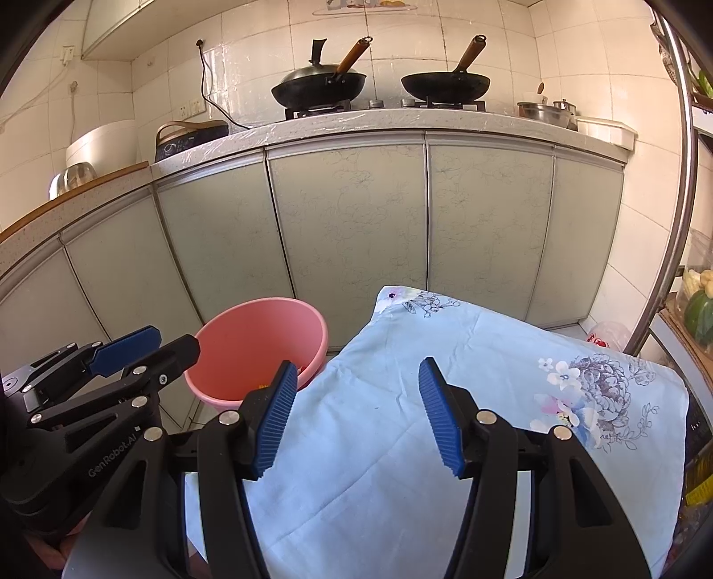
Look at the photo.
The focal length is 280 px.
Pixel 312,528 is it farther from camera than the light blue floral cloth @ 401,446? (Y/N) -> N
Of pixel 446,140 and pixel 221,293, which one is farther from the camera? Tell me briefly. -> Looks like pixel 221,293.
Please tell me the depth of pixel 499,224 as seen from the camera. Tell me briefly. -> Somewhere near 68.6 cm.
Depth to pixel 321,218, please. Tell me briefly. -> Around 69.0 cm.
